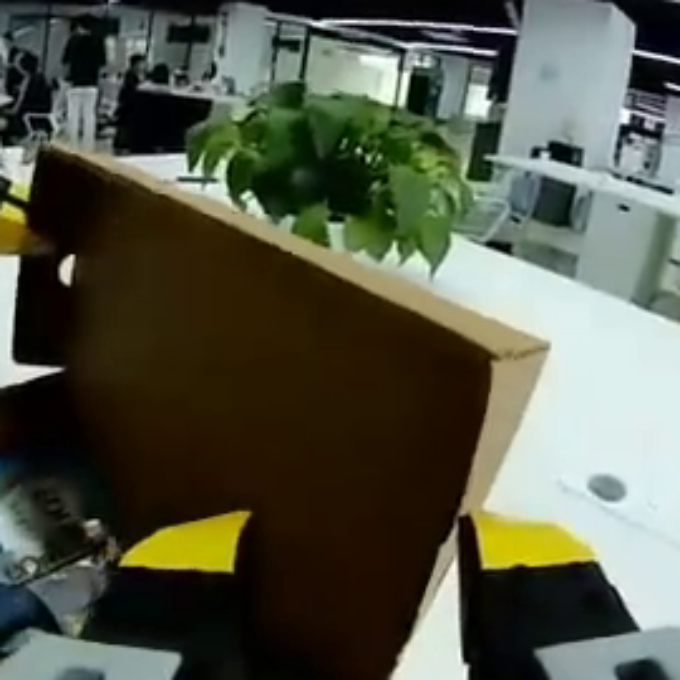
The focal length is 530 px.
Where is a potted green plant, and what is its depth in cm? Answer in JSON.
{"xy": [356, 162], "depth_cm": 60.3}
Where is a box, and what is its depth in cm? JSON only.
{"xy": [248, 368], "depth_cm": 18.7}
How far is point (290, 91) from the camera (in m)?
0.624
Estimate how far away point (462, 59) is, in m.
5.689
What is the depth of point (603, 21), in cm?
459.0
